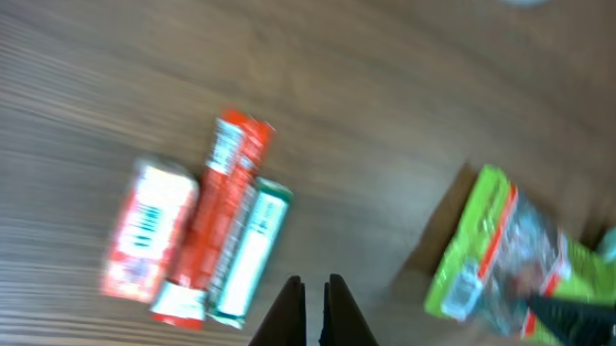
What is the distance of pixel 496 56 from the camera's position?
0.326 m

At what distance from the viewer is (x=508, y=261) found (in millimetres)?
335

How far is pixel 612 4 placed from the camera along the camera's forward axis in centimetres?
37.2

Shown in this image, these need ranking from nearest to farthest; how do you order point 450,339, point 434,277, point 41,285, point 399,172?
point 41,285 < point 399,172 < point 434,277 < point 450,339

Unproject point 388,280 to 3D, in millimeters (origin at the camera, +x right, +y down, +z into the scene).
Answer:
(73, 97, 323)

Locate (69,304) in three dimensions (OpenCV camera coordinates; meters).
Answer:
(-0.153, 0.085, 0.233)

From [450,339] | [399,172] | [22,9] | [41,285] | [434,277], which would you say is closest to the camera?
[22,9]

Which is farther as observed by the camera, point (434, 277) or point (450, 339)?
point (450, 339)

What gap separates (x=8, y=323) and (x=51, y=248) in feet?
0.169

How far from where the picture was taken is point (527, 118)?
0.353 metres

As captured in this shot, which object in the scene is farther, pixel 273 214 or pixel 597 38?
pixel 597 38

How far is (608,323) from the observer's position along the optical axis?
0.967 feet

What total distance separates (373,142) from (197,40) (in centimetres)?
15.2

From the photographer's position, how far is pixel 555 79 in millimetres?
359

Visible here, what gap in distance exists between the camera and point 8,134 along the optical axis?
20.7 centimetres

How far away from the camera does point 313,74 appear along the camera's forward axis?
26.5 cm

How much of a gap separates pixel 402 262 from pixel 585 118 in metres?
0.272

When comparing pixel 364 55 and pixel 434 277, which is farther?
pixel 434 277

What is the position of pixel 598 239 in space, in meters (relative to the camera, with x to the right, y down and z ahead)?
(0.363, 0.083, 0.433)

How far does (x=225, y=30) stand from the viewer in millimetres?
238

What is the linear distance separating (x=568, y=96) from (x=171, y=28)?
0.391 metres

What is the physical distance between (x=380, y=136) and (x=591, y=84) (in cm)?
27.5

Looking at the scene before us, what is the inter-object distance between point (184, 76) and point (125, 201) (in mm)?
90
